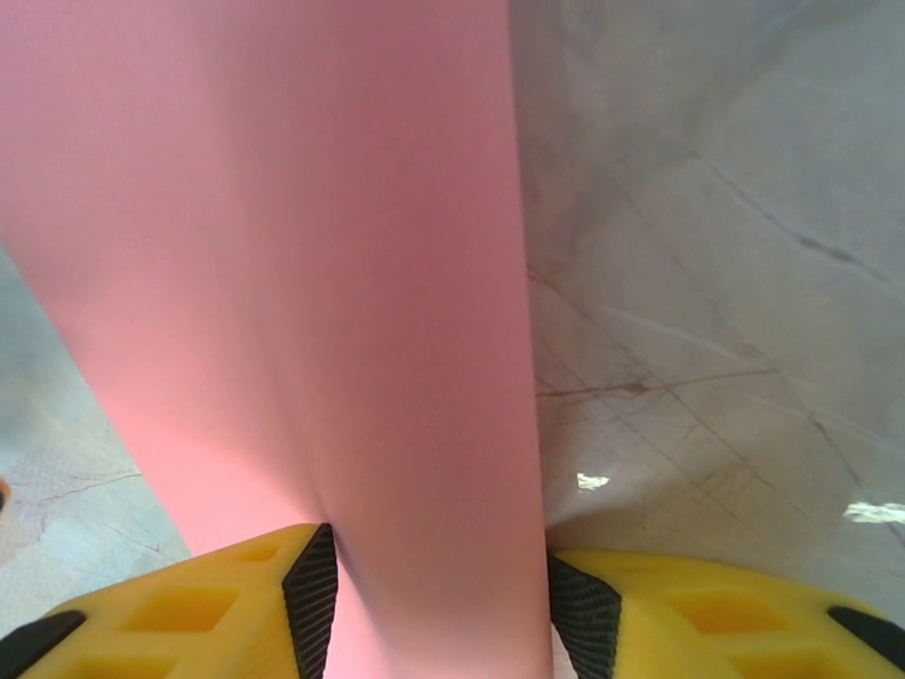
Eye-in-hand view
### Wrist camera view: which way, up or down, to aim the gripper at the paper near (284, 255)? Return JSON.
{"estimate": "up"}

### distance left right from fingers to the paper in cm? Return JSON. Use signs: + is right.
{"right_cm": -2.1}

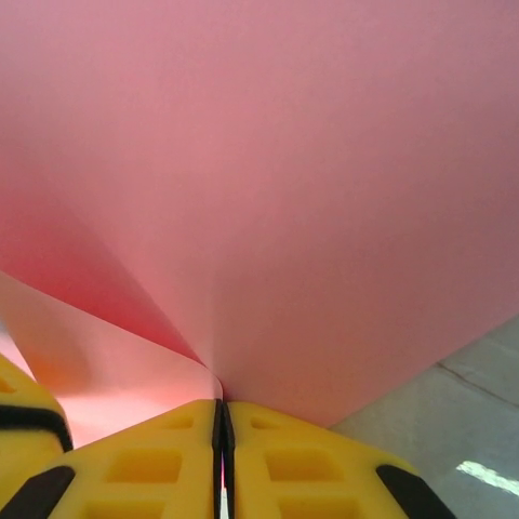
### Wrist camera view: which way, up or down, to aim the gripper at the sheet near (265, 183)? Return JSON.
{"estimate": "up"}

### distance left right from fingers to the sheet near (265, 183) in cm? Return JSON. Use signs: + is right.
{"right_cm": 0.6}

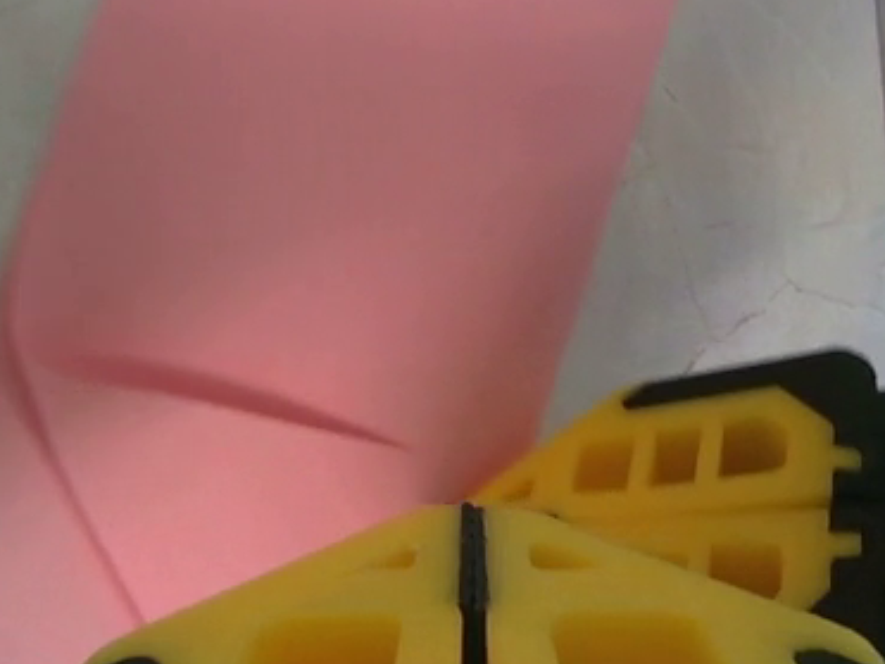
### Wrist camera view: which way, up or down, to aim the gripper at the sheet near (336, 129)? Return JSON.
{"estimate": "up"}

### distance left right from fingers to the sheet near (336, 129) in cm? Return JSON. Count right as positive.
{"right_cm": -1.8}

